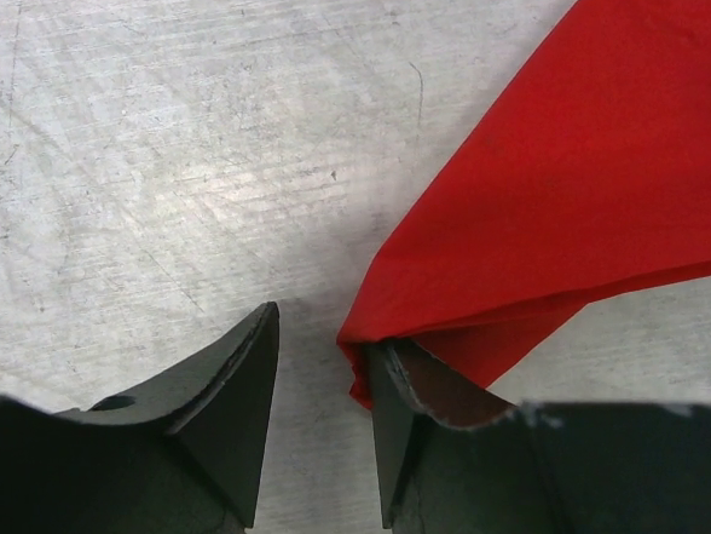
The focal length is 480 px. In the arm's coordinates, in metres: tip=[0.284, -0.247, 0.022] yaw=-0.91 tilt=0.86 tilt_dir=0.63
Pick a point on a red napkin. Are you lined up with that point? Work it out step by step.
Red napkin: pixel (582, 195)
Spot straight below the gripper: (324, 310)
Offset right in the picture: about 0.072 m
Offset up in the picture: about 0.035 m
Picture right, in the arm's axes = (cos(yaw), sin(yaw)) = (cos(-0.91), sin(-0.91)) = (0.614, -0.790)
Picture up, in the arm's axes = (-sin(yaw), cos(yaw)) = (0.790, 0.614)
Move = offset right * picture right + offset up * picture up = 0.072 * (0.614, -0.790) + 0.035 * (0.790, 0.614) = (0.072, -0.035) m
New position = tip + move = (0.284, -0.247) + (0.072, -0.035) = (0.356, -0.282) m
Length of the move = sqrt(0.072^2 + (-0.035)^2) = 0.080 m
Lined up (within 0.02 m)? 0.080 >= 0.02, so no
